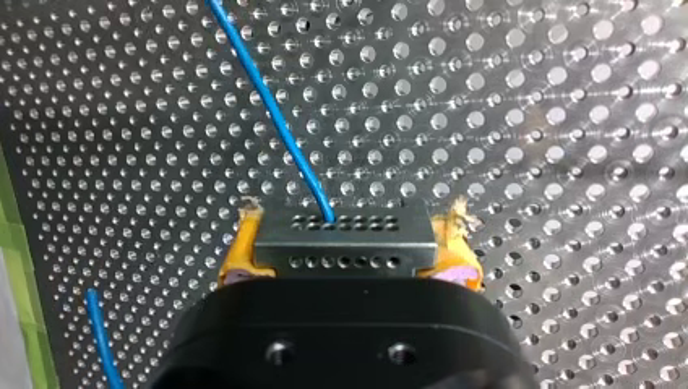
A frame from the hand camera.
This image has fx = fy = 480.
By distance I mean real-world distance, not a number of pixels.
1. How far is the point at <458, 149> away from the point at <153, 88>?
Around 0.223 m, point to point.
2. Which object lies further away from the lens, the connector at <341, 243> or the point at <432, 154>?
My answer is the point at <432, 154>.
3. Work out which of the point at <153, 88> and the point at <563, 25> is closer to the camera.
The point at <563, 25> is closer.
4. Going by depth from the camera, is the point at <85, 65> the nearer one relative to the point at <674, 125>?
no
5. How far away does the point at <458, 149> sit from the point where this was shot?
Looks like 0.276 m.
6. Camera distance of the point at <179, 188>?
Its depth is about 0.372 m.
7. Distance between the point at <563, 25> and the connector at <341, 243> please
Just about 0.193 m.
